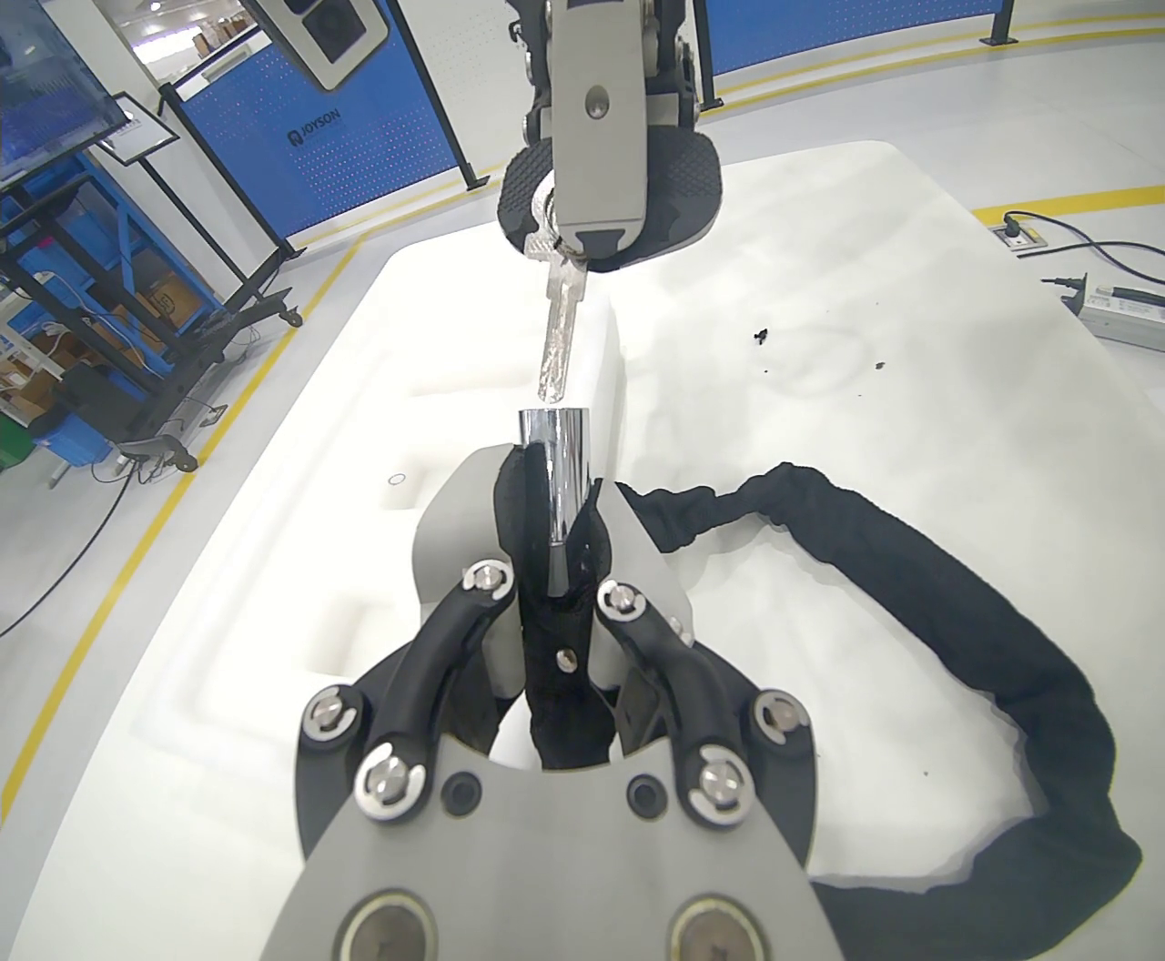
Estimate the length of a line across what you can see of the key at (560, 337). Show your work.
Actual size ≈ 3.9 cm
Endpoints: (556, 402), (567, 257)
Size in pixels = sqrt((567 - 556)^2 + (402 - 257)^2) = 145 px
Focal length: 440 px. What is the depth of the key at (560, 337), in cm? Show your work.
Depth = focal length * actual size / size in pixels = 440 * 3.9 / 145 = 11.8 cm
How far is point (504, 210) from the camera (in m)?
0.121
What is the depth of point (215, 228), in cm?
280.6
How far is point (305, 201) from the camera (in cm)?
301.0
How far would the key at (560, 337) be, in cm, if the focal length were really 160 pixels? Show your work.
Depth = focal length * actual size / size in pixels = 160 * 3.9 / 145 = 4.3 cm
